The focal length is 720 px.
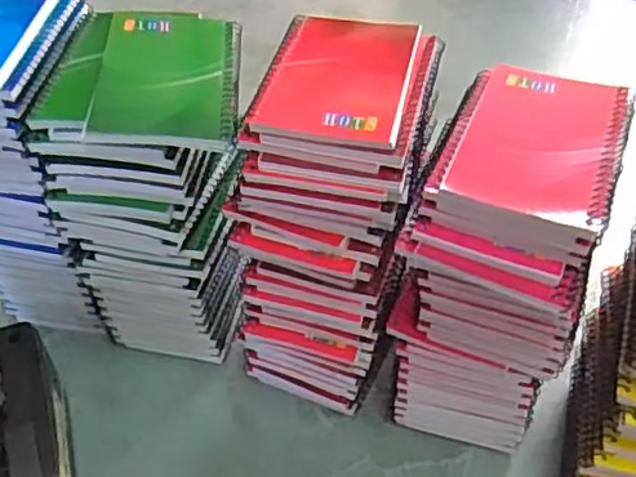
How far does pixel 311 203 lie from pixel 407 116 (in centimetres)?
7.3

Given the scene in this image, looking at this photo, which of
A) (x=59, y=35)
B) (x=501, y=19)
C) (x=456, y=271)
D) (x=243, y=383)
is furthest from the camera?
(x=501, y=19)

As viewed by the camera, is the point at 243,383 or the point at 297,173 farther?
the point at 243,383

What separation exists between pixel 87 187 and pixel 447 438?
0.312 metres

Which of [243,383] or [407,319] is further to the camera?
[243,383]

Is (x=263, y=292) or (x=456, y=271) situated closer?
(x=456, y=271)

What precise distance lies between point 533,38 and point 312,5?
1.079 feet

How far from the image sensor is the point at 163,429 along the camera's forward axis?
0.550 meters

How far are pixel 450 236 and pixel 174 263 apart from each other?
0.202 m

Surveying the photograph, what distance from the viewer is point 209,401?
22.20 inches

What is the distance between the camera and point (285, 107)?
0.409m

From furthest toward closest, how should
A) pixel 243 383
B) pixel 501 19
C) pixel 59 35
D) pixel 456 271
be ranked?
pixel 501 19, pixel 243 383, pixel 59 35, pixel 456 271

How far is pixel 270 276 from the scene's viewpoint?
47.2cm

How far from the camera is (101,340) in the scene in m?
0.613

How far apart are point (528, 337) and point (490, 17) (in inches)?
30.14

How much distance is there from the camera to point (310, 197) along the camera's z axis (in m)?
0.417

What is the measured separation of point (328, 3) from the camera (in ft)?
3.467

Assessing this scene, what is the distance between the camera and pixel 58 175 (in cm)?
45.9

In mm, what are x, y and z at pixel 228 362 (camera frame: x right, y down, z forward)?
(-72, 101, 584)

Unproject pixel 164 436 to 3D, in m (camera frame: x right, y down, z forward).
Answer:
(-0.116, 0.150, 0.545)

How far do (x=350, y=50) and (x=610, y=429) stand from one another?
0.276m

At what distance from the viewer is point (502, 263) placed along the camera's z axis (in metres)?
0.380

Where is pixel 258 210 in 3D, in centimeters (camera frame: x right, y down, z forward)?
(-3.5, -1.7, 43.2)
